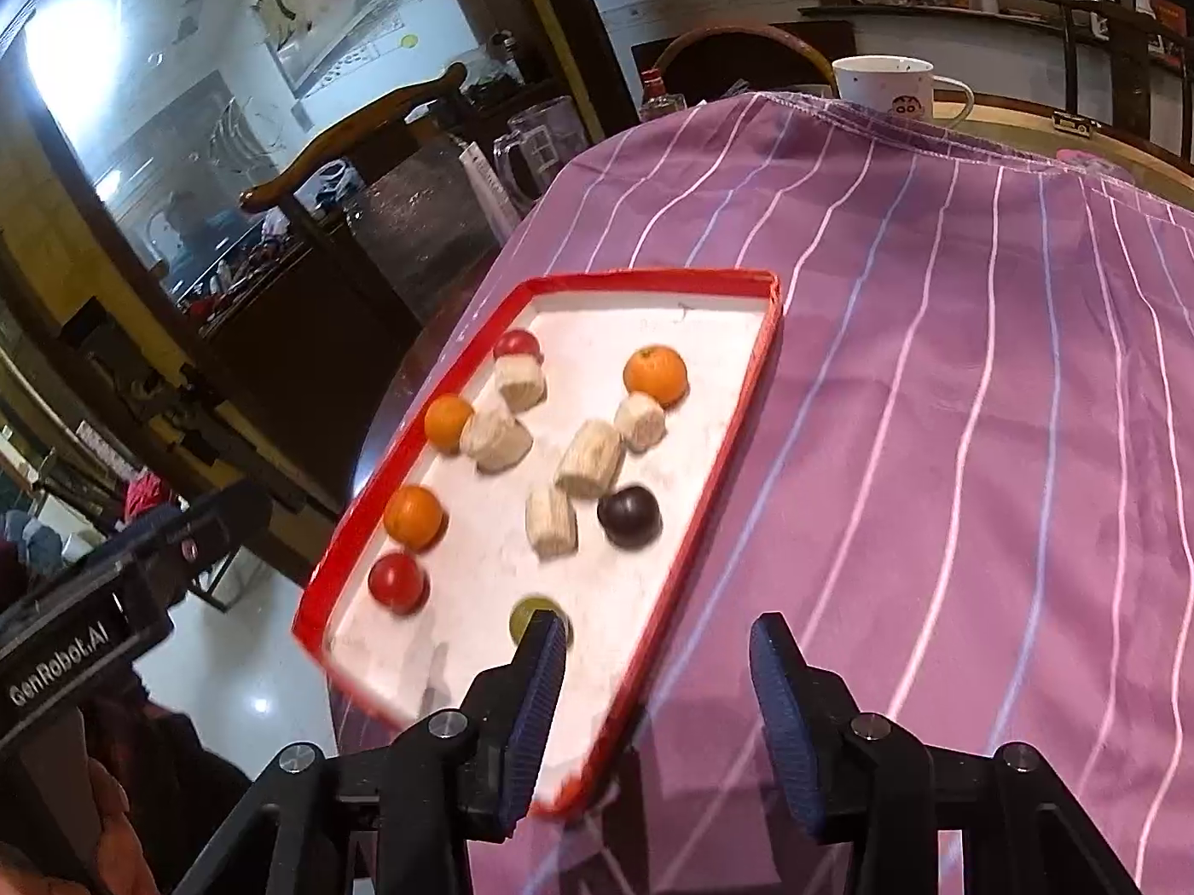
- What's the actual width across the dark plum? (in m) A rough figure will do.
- 0.03 m
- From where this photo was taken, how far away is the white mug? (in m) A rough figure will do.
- 0.33 m
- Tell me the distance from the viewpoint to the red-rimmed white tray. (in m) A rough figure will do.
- 0.23 m
